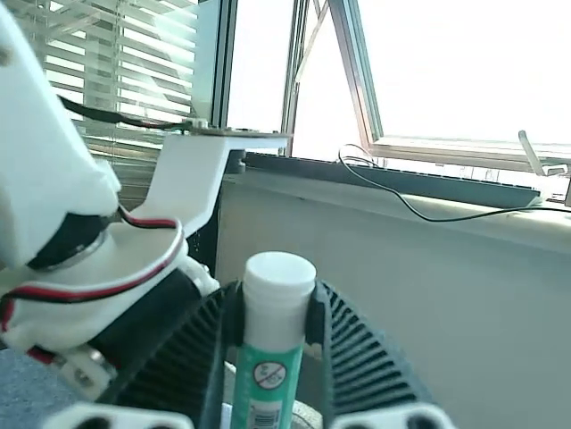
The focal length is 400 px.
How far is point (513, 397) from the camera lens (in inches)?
16.41

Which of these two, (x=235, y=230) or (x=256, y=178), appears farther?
(x=235, y=230)

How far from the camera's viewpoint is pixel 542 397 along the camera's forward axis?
39.9cm

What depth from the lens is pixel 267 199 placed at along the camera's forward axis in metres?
0.653

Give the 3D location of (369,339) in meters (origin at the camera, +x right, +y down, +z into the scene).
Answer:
(0.018, 0.030, 0.098)

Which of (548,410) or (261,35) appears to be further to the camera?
(261,35)

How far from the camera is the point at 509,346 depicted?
416 mm

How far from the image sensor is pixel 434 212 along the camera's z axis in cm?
42.1

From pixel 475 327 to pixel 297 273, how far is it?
1.282 feet

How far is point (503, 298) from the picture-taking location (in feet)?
1.360

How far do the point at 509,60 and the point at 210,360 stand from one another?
801mm

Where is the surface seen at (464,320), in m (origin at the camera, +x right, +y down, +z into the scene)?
(0.186, 0.116, 0.446)

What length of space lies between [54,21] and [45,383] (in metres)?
0.493

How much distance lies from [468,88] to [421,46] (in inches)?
5.05

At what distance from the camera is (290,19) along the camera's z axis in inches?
31.24

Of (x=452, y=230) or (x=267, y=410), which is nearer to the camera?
(x=267, y=410)

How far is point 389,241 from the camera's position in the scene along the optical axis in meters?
0.502

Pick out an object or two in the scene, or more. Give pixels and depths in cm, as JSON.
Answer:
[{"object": "glue stick", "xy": [272, 332], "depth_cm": 11.5}]
